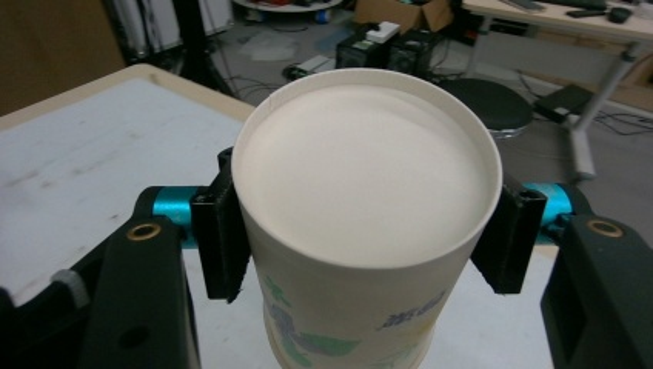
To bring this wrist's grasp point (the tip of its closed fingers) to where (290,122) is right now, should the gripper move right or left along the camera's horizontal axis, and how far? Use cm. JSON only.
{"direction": "left", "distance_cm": 1.9}

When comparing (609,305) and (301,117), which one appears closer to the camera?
(609,305)

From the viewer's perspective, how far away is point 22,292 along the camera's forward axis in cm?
33.9

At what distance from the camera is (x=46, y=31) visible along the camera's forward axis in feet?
4.935

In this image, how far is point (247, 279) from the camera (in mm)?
361

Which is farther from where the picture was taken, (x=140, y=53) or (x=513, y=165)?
(x=140, y=53)

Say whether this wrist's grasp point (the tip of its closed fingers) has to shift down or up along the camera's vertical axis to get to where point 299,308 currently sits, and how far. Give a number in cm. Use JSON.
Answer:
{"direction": "down", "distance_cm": 2.3}

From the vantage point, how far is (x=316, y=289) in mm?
71

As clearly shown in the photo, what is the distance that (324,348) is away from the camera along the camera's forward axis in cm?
8.9

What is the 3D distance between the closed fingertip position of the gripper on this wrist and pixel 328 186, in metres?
0.033

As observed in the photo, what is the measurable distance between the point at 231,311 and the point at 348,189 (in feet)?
0.988

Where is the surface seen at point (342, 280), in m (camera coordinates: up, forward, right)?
(-0.019, 0.066, 0.003)

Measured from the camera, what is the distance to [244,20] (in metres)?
2.747

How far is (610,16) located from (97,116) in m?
1.451

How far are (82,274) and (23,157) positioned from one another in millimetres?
575

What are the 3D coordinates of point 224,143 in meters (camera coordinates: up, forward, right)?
(0.064, 0.530, -0.162)

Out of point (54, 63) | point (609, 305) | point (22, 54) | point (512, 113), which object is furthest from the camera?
point (54, 63)

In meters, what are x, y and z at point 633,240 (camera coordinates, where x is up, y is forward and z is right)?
(-0.011, 0.067, 0.062)

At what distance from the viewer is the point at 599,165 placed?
1.611 meters

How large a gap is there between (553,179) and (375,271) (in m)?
1.787

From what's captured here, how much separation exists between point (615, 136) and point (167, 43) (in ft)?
8.550

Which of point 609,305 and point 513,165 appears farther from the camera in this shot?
point 513,165

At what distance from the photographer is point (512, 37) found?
1.545m

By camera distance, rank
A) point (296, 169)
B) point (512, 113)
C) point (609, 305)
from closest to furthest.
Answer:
point (609, 305)
point (296, 169)
point (512, 113)

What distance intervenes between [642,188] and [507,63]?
0.827 metres

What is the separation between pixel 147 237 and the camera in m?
0.070

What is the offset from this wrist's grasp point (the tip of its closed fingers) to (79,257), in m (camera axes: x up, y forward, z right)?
(-0.076, 0.259, -0.285)
